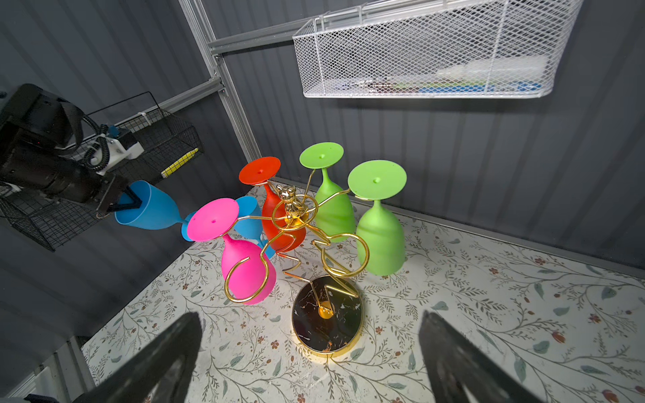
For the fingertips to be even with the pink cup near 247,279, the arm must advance 8.3in.
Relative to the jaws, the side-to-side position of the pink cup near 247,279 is 3.9in left.
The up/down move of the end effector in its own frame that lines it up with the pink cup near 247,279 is 7.5in down.
